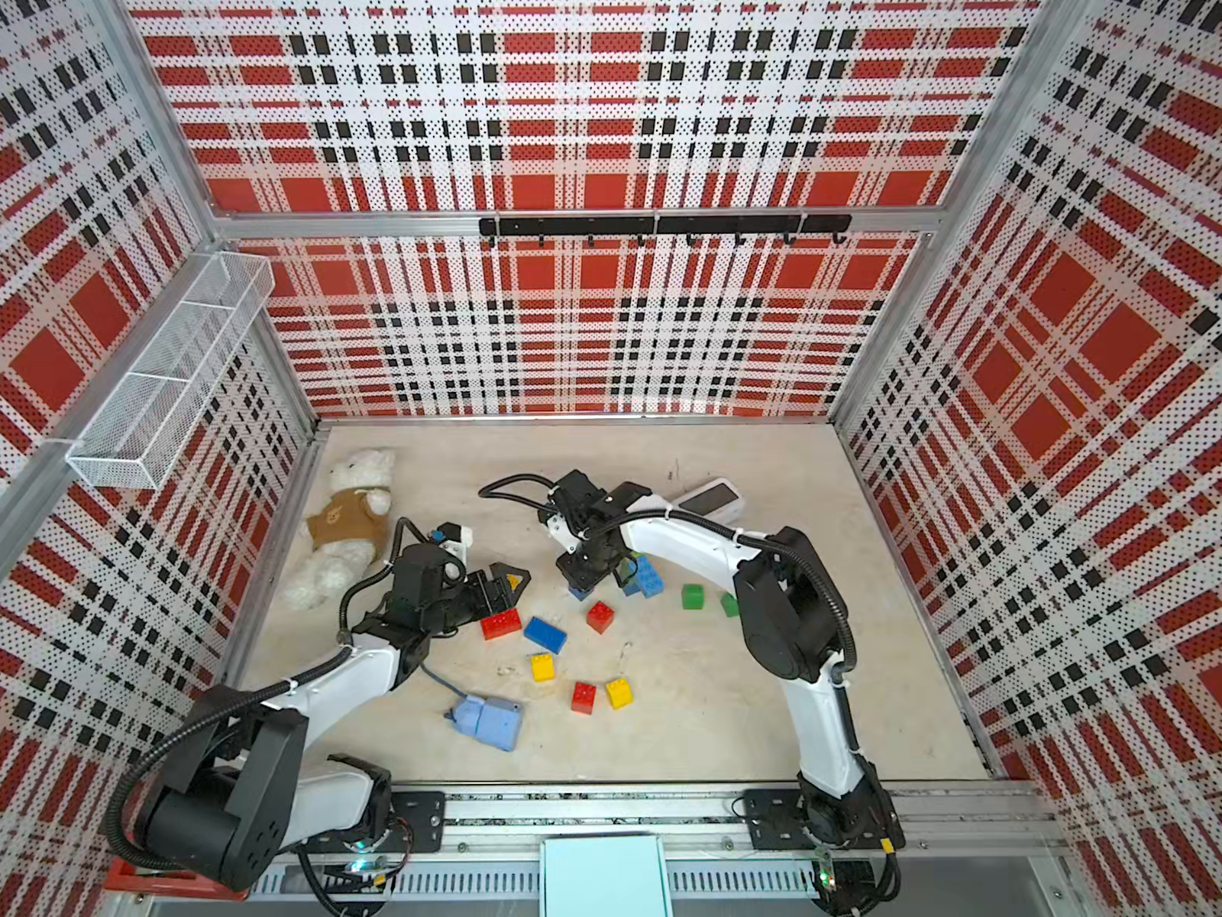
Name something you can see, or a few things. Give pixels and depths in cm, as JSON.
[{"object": "yellow small lego brick", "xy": [620, 692], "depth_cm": 84.5}, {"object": "red long lego brick", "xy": [497, 625], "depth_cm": 91.3}, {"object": "white digital clock", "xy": [725, 504], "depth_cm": 102.5}, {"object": "red square lego brick", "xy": [583, 695], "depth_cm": 82.4}, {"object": "white teddy bear brown shirt", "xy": [345, 539], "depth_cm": 93.4}, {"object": "yellow square lego brick", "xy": [542, 665], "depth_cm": 86.8}]
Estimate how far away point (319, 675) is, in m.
0.529
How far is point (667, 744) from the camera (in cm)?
81.2
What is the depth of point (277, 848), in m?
0.448
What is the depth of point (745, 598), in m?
0.535
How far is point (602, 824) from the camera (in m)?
0.760
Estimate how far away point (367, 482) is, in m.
1.020
